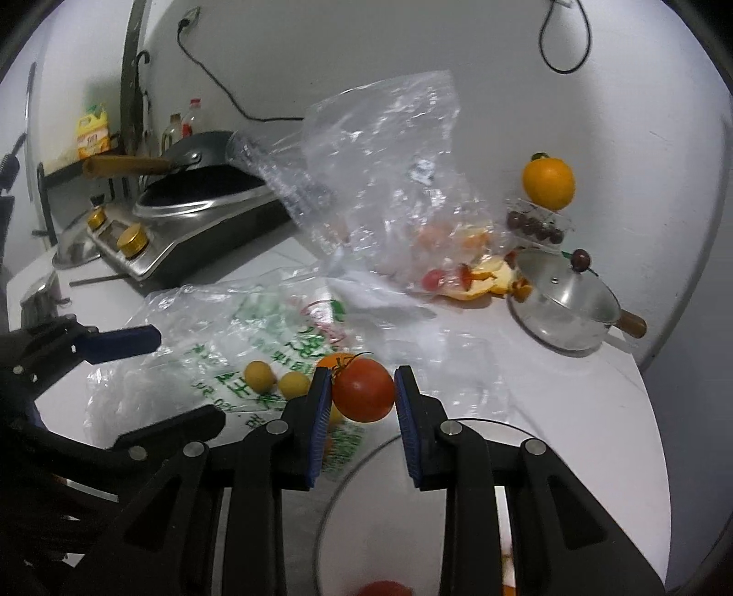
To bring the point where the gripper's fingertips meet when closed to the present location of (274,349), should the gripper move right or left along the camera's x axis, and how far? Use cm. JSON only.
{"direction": "left", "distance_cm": 8.3}

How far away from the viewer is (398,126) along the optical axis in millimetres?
267

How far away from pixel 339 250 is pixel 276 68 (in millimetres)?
597

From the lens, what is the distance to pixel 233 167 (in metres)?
0.409

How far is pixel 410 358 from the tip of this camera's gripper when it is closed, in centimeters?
12.0

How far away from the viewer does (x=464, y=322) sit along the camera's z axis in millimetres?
312

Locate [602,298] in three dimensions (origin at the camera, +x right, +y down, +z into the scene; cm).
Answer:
(31.9, -0.2, 27.4)

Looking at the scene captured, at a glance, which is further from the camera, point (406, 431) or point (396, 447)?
point (396, 447)

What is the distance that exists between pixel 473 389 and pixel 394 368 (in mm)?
69

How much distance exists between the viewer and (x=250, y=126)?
0.589m

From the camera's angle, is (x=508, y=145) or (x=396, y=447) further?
(x=508, y=145)

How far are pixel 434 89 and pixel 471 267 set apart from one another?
243 mm

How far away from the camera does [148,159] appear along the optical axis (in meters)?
0.277

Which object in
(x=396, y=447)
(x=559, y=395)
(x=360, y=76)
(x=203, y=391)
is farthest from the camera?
(x=360, y=76)

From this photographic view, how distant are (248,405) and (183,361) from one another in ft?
0.268

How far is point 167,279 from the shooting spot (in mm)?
282

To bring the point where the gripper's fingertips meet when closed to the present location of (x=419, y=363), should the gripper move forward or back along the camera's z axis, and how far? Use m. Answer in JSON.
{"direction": "forward", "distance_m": 0.108}

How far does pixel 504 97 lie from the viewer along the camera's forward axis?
1.271ft

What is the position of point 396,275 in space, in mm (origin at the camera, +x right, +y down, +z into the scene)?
(39, -28, 317)

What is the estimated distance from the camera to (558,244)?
0.387 metres

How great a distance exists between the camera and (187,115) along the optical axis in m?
0.536

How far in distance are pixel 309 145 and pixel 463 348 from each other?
25.2cm

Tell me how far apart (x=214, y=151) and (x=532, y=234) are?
1.876ft

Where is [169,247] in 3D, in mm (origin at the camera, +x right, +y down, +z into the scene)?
(-205, -56, 247)

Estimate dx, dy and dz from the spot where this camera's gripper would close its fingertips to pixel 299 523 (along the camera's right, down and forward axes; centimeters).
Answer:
(-4.0, 10.4, 0.3)

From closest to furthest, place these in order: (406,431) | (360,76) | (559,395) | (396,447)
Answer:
1. (406,431)
2. (396,447)
3. (559,395)
4. (360,76)

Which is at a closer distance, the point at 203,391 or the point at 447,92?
the point at 203,391
